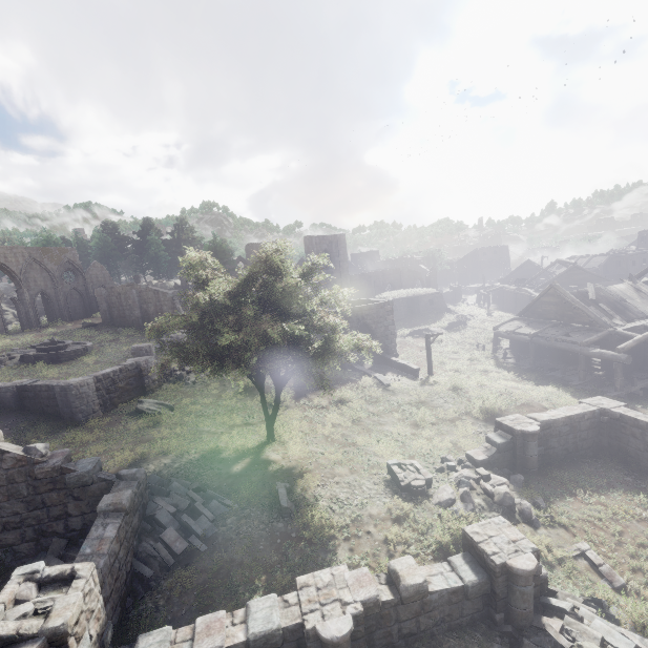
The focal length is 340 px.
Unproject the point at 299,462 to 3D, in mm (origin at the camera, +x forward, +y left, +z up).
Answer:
(14973, 1078, -6241)

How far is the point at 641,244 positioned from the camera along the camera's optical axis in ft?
187

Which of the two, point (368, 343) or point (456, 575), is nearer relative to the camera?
point (456, 575)

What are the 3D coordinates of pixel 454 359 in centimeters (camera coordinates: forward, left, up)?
(3044, -1182, -329)

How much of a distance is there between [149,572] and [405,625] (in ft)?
23.2

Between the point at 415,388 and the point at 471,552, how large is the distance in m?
13.7

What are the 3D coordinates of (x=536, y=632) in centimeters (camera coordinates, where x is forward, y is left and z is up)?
(779, -499, -727)

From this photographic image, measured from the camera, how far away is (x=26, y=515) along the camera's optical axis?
991cm

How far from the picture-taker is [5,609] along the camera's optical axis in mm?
5867

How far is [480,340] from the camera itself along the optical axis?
35.7m

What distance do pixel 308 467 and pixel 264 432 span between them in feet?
14.9

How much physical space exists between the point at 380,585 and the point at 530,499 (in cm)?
782

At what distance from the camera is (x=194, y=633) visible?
22.7ft

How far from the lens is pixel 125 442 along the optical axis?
16.8 m

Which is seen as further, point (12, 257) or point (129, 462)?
point (12, 257)

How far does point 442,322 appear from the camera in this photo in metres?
41.6

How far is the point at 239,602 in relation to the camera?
8889 millimetres

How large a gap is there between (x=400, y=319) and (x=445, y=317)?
220 inches

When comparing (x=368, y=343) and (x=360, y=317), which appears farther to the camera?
(x=360, y=317)

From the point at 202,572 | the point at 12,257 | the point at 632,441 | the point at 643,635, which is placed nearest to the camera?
the point at 643,635

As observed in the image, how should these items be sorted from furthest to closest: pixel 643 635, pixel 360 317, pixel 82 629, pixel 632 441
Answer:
pixel 360 317 → pixel 632 441 → pixel 643 635 → pixel 82 629

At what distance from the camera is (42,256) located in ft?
138

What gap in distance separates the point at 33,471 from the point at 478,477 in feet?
49.6
